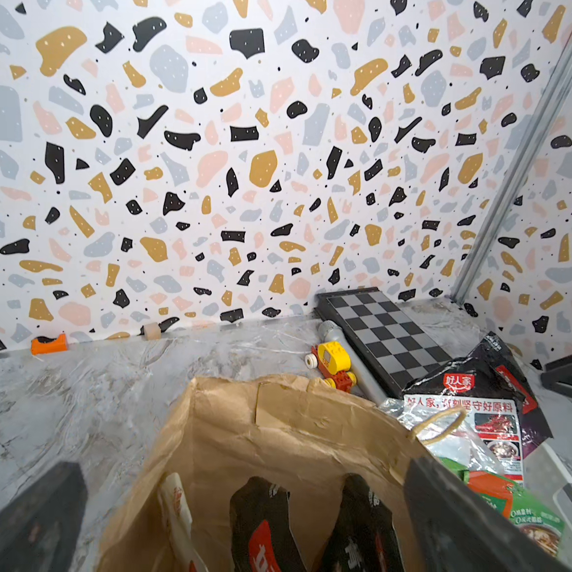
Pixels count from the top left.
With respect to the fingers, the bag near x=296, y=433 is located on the right.
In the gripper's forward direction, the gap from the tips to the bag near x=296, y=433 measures 12.9 centimetres.
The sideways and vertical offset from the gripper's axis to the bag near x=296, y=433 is 4.1 centimetres to the right and 13.3 centimetres down.
